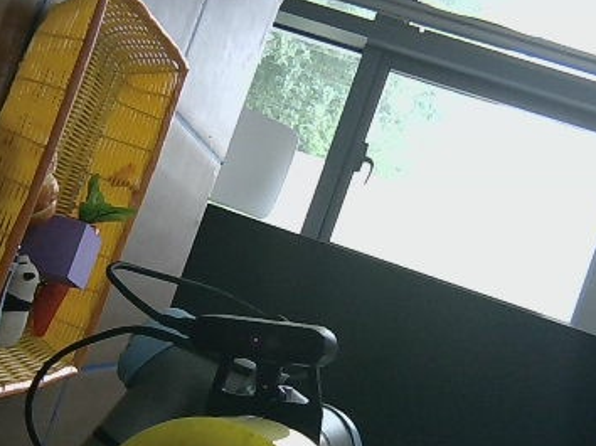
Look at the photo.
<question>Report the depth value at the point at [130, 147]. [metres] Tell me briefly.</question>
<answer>Looking through the camera, the point at [130, 147] is about 0.94 m away.</answer>
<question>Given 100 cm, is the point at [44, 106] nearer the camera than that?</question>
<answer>Yep</answer>
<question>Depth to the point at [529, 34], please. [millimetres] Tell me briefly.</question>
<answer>The camera sees the point at [529, 34] at a depth of 1479 mm.</answer>
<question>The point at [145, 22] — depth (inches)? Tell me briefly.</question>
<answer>From the lens, the point at [145, 22] is about 32 in away.</answer>
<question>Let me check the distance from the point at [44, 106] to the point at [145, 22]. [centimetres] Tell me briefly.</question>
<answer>The real-world distance between the point at [44, 106] and the point at [145, 22] is approximately 17 cm.</answer>
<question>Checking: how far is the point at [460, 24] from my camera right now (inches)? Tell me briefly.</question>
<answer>The point at [460, 24] sits 58 in from the camera.</answer>
